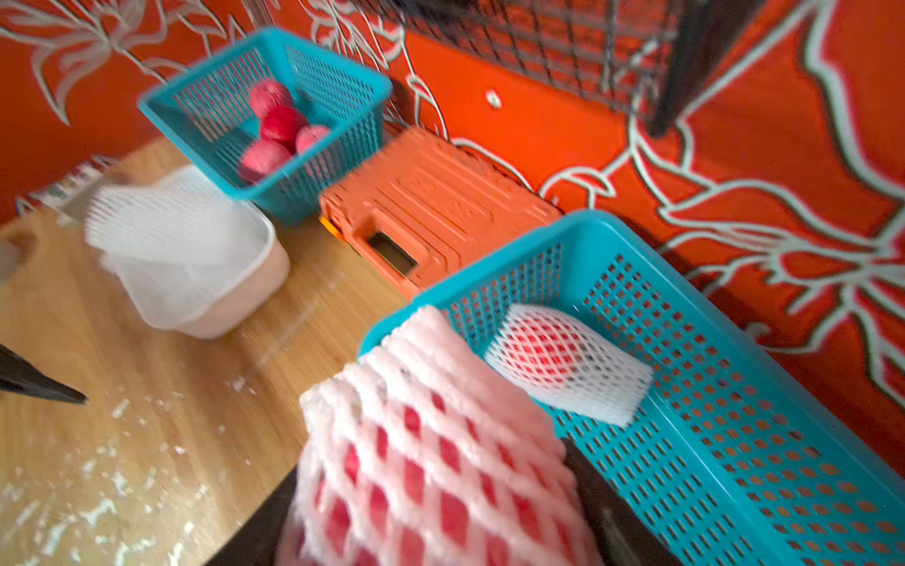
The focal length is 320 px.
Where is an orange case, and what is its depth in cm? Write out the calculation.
Pixel: (422, 193)
Edges: (367, 259), (491, 167)
Span in pixels = sqrt((491 - 367)^2 + (259 - 167)^2) = 154 px
Real span ≈ 19.7 cm
Distance from the camera = focal length * real span / span in pixels = 320 * 19.7 / 154 = 40.9 cm
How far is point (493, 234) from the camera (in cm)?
36.7
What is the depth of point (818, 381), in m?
0.278
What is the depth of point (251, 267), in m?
0.365
